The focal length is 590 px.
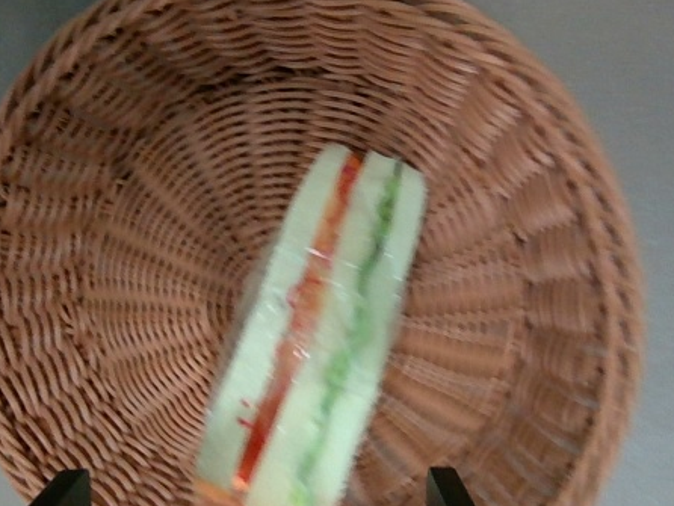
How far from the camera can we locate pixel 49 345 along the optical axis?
0.941 feet

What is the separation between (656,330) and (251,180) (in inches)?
7.80

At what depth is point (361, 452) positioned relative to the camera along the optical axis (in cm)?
28.8

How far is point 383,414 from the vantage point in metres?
0.283

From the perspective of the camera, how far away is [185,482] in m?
0.298

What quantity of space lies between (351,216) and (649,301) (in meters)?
0.145

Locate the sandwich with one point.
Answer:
(318,343)

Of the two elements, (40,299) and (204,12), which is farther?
(40,299)

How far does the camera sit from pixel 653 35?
248 mm

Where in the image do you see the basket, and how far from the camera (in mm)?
[77,174], 273 mm

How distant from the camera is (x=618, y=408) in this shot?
22.4cm

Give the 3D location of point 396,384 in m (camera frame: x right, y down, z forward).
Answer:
(0.028, 0.062, 0.279)

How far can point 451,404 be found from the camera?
276 mm

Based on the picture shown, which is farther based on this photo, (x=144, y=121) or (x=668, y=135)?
(x=144, y=121)

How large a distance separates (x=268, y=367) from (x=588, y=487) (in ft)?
0.444

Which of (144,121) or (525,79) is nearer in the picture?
(525,79)

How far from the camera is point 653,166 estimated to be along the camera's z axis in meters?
0.256

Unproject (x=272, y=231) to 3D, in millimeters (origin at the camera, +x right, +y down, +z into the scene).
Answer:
(-31, -10, 279)

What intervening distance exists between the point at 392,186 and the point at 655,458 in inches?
7.05
